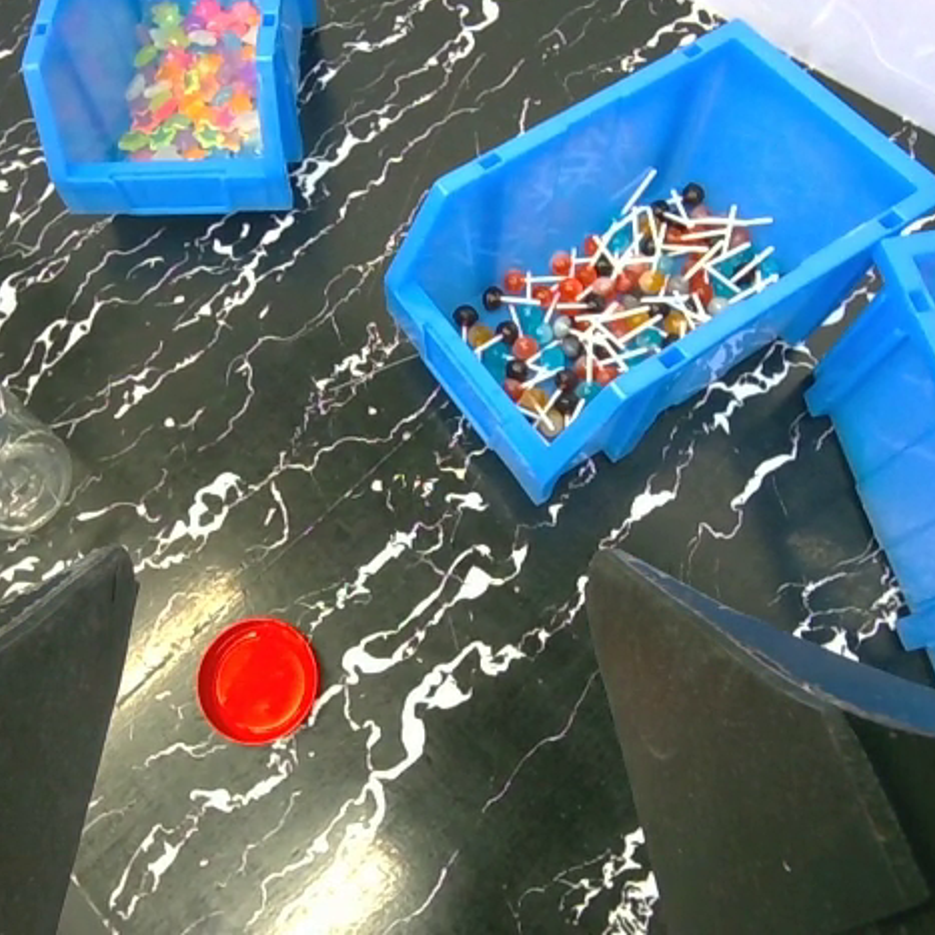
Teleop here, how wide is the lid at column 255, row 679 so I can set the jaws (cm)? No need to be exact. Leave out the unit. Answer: 6
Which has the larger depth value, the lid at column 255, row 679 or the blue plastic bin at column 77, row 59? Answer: blue plastic bin
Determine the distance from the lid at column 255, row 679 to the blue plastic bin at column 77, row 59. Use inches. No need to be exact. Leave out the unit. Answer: 16
